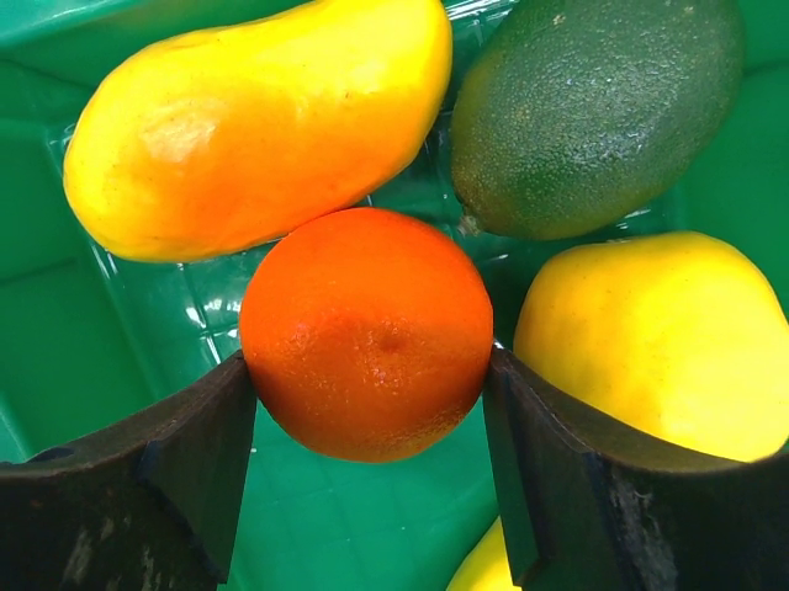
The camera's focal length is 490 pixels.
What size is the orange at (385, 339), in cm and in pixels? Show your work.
True size ~ 6.6 cm
Opposite edges: (242, 304), (486, 365)
Size in the image = sqrt((486 - 242)**2 + (365 - 304)**2) = 252 px
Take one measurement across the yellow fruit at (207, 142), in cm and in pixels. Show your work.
True size ~ 10.7 cm
Opposite edges: (64, 179), (447, 82)
Size in the image = sqrt((447 - 64)**2 + (179 - 82)**2) = 395 px
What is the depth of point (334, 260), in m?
0.117
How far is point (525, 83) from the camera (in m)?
0.114
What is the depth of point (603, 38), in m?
0.108
